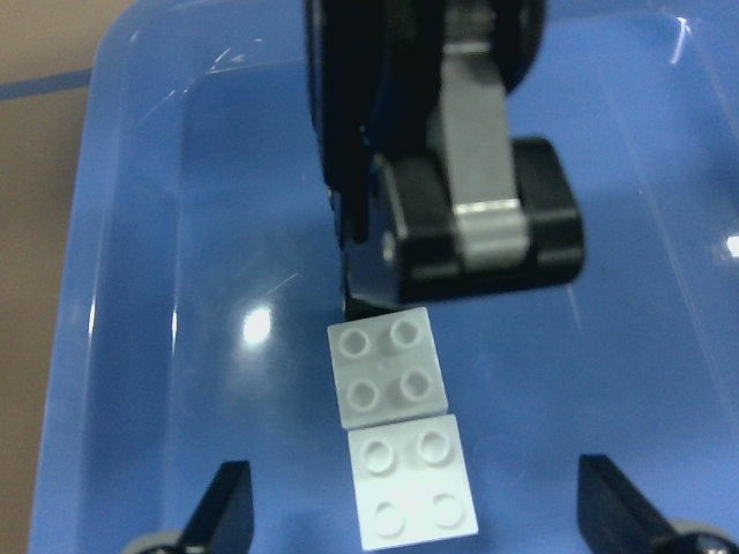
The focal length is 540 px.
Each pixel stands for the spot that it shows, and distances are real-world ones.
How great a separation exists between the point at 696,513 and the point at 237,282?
0.166 meters

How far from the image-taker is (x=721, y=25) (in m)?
0.211

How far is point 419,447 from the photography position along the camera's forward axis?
5.99 inches

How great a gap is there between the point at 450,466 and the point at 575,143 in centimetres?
13.2

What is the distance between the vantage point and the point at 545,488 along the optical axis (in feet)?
0.537

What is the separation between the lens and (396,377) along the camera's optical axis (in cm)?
15.9

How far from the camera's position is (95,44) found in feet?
0.828

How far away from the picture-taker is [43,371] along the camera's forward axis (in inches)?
7.67

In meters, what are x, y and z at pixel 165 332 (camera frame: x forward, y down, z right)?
(0.193, 0.020, -0.074)

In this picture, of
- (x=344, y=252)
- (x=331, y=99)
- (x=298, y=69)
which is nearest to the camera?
(x=331, y=99)

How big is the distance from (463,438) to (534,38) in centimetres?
12.9

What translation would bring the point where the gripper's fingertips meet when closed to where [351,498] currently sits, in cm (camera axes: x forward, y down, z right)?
(0.8, 1.1, -1.8)

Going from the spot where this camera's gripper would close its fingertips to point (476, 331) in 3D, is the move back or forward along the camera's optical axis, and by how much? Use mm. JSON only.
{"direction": "forward", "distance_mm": 23}

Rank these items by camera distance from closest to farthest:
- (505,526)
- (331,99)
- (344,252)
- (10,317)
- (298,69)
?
1. (331,99)
2. (344,252)
3. (505,526)
4. (10,317)
5. (298,69)

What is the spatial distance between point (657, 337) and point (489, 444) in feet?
0.219

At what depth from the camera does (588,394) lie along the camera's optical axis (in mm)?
173

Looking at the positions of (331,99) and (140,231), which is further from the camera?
(140,231)

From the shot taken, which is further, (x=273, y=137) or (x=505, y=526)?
(x=273, y=137)

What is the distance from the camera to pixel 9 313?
204mm

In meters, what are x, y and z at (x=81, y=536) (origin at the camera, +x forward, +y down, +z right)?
(0.150, 0.073, -0.081)

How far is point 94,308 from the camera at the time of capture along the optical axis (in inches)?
6.79

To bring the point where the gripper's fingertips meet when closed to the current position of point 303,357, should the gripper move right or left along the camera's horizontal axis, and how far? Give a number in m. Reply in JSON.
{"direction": "left", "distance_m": 0.036}

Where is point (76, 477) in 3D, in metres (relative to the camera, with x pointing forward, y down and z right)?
(0.153, 0.057, -0.084)

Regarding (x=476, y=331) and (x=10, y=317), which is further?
(x=10, y=317)

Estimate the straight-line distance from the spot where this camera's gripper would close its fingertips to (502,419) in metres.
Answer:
0.035

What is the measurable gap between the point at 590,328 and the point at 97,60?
0.695 feet

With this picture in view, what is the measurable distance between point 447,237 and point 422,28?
0.027m
